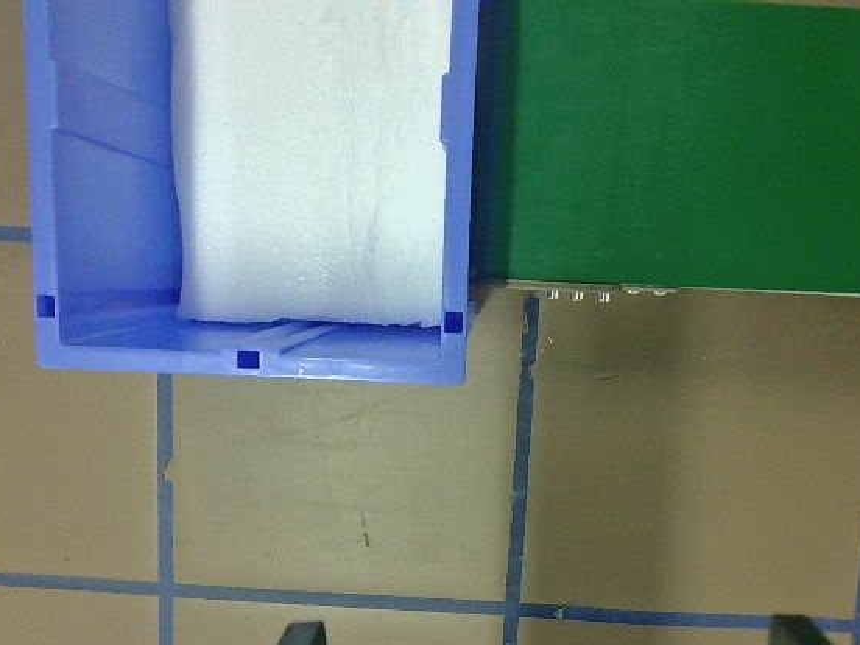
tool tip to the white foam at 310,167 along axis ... 282 mm.
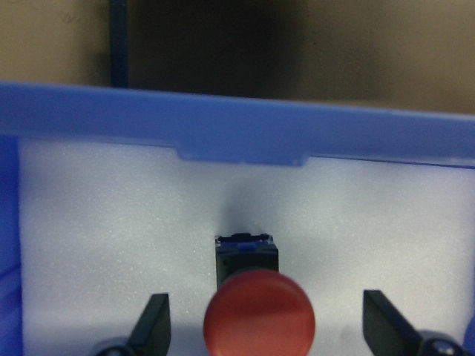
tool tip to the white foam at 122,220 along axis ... 32 mm.
